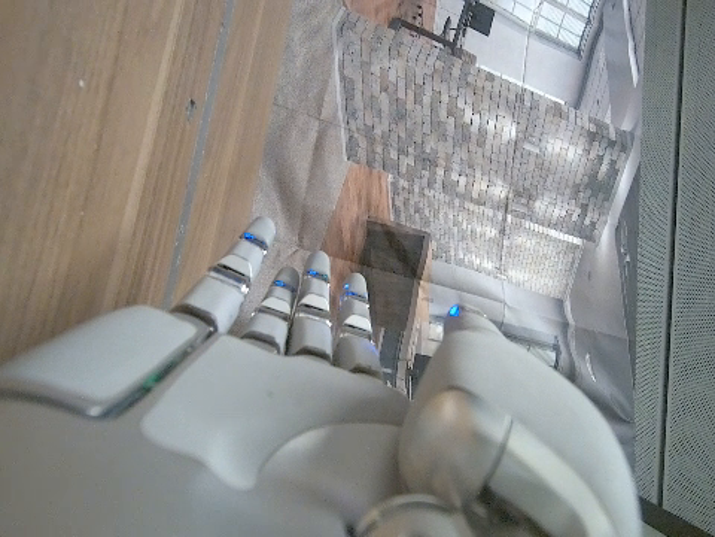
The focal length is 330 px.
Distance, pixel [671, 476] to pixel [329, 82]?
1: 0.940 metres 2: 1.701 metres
2
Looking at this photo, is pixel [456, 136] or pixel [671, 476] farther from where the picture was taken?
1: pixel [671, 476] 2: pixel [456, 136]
1
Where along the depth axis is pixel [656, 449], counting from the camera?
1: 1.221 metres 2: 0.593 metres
1
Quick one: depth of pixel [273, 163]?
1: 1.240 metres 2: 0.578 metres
2
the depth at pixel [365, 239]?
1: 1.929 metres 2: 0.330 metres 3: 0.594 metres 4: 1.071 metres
3
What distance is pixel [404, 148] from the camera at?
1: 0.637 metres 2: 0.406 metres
1
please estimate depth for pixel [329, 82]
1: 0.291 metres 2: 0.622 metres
2
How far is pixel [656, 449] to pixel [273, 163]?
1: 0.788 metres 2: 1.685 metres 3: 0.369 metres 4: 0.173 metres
2
